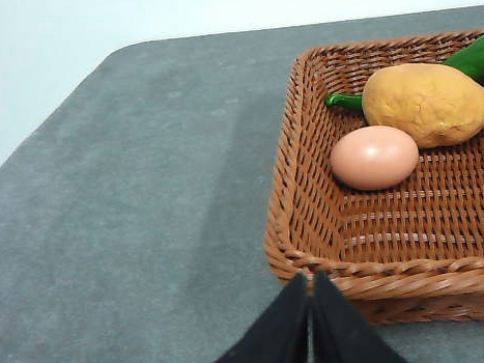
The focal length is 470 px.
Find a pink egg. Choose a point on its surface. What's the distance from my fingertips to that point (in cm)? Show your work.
Where the fingertips would meet: pixel (314, 285), depth: about 12.3 cm
Pink egg: pixel (375, 157), depth: about 30.4 cm
Ahead = object depth - fingertip depth = 30.4 - 12.3 = 18.1 cm
Right of the fingertips: about 4.1 cm
Down from the fingertips: about -4.0 cm
Distance = sqrt(ahead^2 + right^2 + down^2) = sqrt(18.1^2 + 4.1^2 + (-4.0)^2) = 19.0 cm
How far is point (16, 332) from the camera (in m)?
0.272
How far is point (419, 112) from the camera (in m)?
0.330
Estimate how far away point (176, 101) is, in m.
0.522
